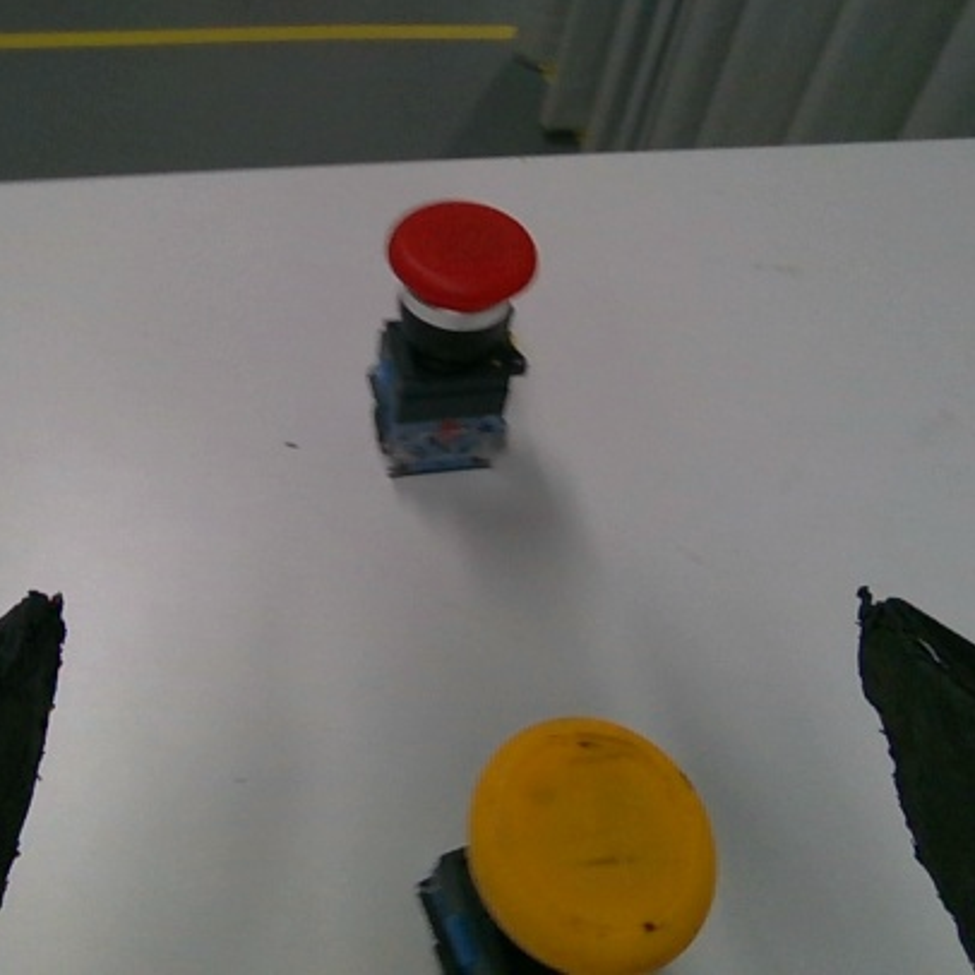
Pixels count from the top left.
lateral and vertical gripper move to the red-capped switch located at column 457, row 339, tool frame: 0.6 in right; 1.5 in down
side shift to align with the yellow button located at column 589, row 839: 1.0 in right
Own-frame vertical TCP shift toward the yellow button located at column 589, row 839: down
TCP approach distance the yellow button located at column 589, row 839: 0.6 in
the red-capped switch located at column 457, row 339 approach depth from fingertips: 5.7 in
